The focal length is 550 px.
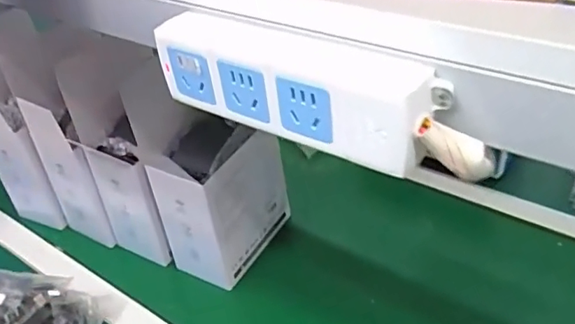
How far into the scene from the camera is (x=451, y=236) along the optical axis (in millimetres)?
811

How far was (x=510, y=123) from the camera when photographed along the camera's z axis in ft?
0.841

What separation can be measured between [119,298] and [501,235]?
53.7cm

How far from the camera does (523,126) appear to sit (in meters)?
0.255

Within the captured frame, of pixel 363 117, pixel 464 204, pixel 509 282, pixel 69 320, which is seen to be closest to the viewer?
pixel 363 117

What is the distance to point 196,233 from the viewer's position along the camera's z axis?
0.700 m

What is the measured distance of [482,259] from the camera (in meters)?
0.778

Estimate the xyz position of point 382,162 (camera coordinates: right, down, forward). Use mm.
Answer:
(47, 0, 270)

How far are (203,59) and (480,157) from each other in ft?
0.523

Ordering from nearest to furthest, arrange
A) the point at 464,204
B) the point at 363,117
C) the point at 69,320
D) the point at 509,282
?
the point at 363,117
the point at 69,320
the point at 509,282
the point at 464,204

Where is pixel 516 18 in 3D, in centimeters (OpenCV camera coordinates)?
(11.2, -7.0, 26.4)

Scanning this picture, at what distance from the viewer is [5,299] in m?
0.614

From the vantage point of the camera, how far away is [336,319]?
2.218 feet

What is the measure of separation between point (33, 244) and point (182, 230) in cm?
28.0

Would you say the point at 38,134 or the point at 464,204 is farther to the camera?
the point at 464,204

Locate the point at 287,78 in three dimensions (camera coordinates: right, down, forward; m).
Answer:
(0.000, -0.043, 0.280)

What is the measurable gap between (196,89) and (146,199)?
41.9 centimetres

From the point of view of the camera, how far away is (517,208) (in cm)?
79.4

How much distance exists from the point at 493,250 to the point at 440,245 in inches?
2.93

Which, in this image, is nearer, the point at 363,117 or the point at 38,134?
the point at 363,117

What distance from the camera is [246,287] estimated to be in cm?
73.6

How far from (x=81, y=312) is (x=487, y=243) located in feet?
1.830

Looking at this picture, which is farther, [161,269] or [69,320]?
[161,269]
